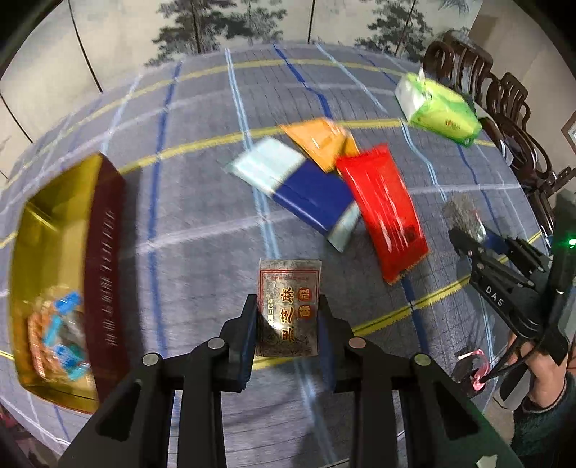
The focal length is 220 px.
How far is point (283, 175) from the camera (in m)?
0.18
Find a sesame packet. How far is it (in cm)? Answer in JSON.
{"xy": [289, 311], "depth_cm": 10.3}
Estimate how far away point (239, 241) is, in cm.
17.6
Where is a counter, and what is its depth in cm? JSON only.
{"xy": [202, 202], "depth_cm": 18.7}
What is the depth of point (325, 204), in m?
0.17
